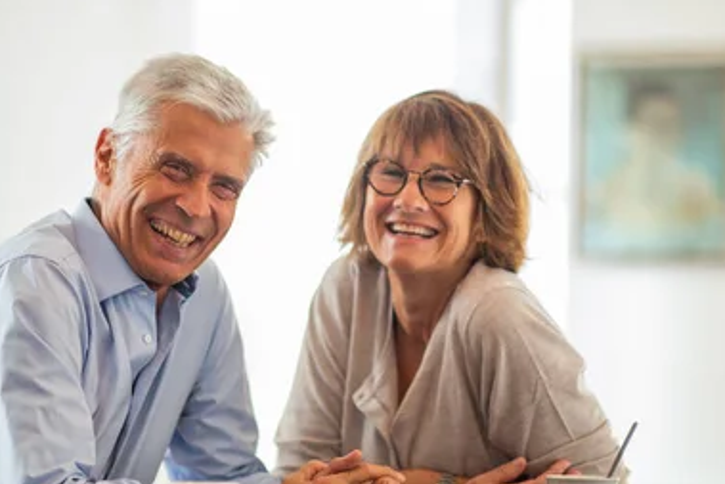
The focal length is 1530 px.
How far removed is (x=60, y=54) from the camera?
5476 millimetres

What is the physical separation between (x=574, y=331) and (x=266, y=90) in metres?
1.33

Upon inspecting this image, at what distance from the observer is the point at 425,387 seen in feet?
7.78

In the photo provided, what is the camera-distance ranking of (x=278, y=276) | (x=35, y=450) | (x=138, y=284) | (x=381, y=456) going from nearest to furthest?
(x=35, y=450)
(x=138, y=284)
(x=381, y=456)
(x=278, y=276)

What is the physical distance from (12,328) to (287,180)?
134 inches

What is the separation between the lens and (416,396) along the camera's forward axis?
2369 millimetres

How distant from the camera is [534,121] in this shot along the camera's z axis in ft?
17.3

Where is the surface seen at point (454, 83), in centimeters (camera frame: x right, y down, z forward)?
(32, -55, 533)

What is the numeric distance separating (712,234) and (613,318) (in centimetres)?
43

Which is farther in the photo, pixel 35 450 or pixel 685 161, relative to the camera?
pixel 685 161

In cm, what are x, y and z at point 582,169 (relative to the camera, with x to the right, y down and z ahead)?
(74, -25, 520)

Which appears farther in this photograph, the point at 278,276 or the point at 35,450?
the point at 278,276

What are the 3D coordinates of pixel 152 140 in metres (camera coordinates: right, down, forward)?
(-0.28, -0.14, 2.06)

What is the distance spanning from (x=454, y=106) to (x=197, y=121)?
24.0 inches

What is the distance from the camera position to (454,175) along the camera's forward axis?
248cm

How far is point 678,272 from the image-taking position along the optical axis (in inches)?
204

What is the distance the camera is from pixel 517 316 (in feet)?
7.49

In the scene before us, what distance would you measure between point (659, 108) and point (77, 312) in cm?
360

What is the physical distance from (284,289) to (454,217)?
2.74 metres

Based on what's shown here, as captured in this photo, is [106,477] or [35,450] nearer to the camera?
[35,450]

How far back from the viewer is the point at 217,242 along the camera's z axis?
2.12 m

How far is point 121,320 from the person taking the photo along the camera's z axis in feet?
6.68

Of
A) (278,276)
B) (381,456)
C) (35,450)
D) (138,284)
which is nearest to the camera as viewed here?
(35,450)
